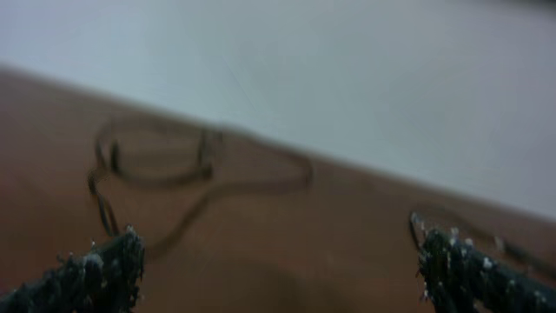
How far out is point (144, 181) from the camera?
426 millimetres

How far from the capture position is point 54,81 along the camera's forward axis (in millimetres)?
685

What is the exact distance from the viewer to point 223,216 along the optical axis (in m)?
0.39

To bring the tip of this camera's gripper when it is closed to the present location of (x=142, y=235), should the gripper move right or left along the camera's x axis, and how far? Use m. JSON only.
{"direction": "left", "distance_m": 0.158}

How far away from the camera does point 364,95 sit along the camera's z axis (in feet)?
1.86

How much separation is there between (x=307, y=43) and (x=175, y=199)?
1.246ft

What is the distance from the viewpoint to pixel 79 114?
0.58 metres

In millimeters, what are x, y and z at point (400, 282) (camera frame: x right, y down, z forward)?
(158, 159, 351)

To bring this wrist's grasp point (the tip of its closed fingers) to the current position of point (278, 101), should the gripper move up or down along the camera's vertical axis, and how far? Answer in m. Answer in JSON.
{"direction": "up", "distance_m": 0.150}

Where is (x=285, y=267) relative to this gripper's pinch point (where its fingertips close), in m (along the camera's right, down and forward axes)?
(0.012, 0.098, 0.240)

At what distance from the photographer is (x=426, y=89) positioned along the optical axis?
545 millimetres

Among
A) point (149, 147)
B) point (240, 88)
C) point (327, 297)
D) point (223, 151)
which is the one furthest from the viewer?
point (240, 88)

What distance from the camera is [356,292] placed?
323 millimetres

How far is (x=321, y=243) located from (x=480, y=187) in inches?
17.06

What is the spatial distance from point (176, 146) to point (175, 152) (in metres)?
0.03

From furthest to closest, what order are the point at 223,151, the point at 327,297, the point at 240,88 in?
1. the point at 240,88
2. the point at 223,151
3. the point at 327,297

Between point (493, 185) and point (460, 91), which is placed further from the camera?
point (493, 185)

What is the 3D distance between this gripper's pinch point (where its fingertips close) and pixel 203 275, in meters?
0.24

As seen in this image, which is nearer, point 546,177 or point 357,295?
point 357,295

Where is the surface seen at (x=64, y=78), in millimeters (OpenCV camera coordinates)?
(-511, -186, 678)

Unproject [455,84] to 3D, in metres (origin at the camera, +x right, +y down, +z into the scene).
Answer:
(0.344, -0.134, 0.533)

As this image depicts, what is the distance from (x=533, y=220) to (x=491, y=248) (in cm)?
21.2

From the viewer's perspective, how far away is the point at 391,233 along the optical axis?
0.44m

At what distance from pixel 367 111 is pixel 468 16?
23.4 centimetres

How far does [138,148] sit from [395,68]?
0.50 meters

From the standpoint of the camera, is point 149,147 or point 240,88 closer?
point 149,147

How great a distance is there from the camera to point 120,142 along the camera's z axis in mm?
513
